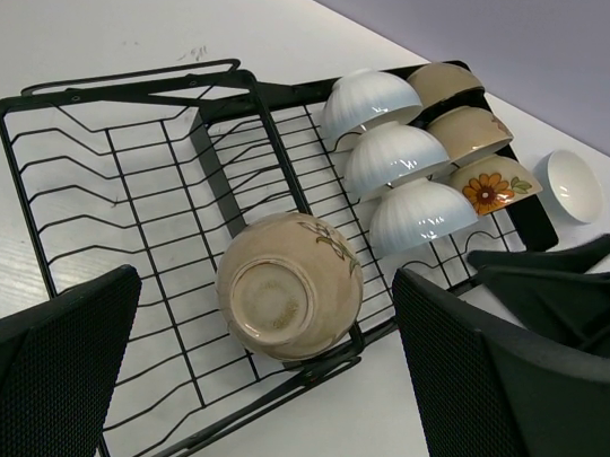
I need to know which is nearer the camera, the tan-brown ceramic bowl at x=289, y=284 or the spot at pixel x=46, y=63.

tan-brown ceramic bowl at x=289, y=284

Is the orange-flowered bowl at x=491, y=186 at less than 800 millimeters from the camera? Return a boolean.

true

Tell me how far into the scene the spot at pixel x=118, y=297 sits, measured from the camera. (Unit: millimeters) Number only.

128

Estimate the extra distance from the camera to the spot at pixel x=505, y=134 compared with the spot at pixel x=529, y=342. (Unit: millimeters) Number only.

440

what's the real distance the orange-flowered bowl at x=491, y=186 to the spot at pixel x=307, y=234
(Unit: millimeters) Number only.

292

how far away is the spot at pixel x=560, y=289 from the tan-brown ceramic bowl at x=289, y=284
(Unit: millimeters) Number only.

193

